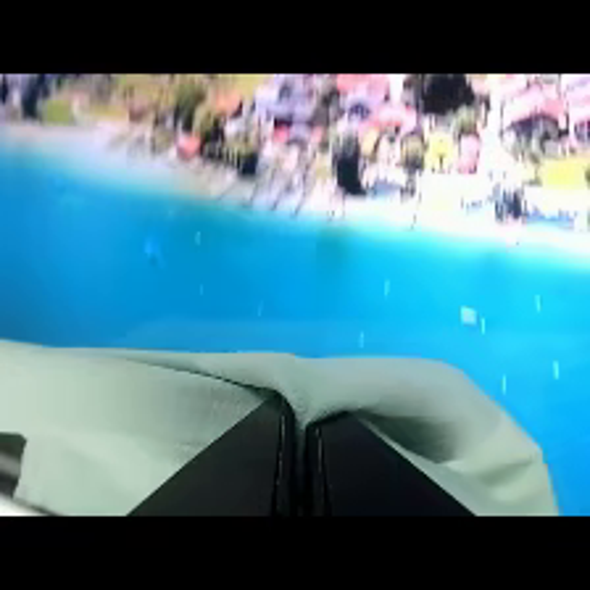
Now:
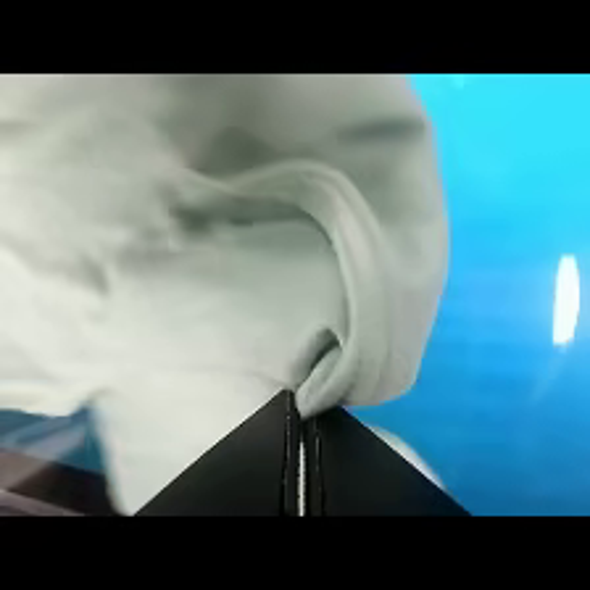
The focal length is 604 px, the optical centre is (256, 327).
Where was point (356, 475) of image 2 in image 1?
on the gripper
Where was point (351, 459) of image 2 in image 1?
on the gripper
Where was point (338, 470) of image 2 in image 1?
on the gripper
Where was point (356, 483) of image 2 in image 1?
on the gripper
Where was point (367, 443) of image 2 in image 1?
on the gripper
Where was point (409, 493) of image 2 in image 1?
on the gripper
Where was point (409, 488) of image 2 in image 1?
on the gripper
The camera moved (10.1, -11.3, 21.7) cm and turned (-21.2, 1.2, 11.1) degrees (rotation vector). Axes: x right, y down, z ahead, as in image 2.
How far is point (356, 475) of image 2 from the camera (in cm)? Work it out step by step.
In image 1: it moves with the camera, so can't triangulate
Estimated depth ~ 11.9 cm
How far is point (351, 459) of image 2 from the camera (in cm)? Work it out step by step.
In image 1: it moves with the camera, so can't triangulate
Estimated depth ~ 12.6 cm
